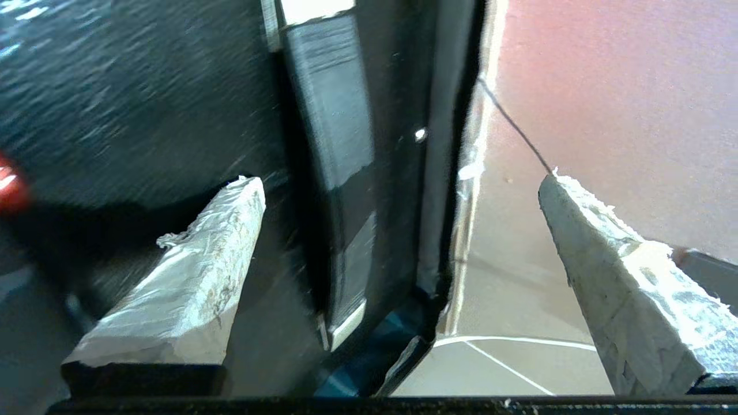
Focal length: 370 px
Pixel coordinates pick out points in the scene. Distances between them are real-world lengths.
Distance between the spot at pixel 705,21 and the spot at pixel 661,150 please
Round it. A straight line from the spot at pixel 705,21 to the spot at pixel 661,150 would be 11 cm long.
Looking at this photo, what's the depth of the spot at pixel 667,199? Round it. In this image, the depth of the spot at pixel 667,199 is roughly 38 cm.
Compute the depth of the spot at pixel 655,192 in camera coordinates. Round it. The camera's distance to the spot at pixel 655,192 comes out to 38 cm.
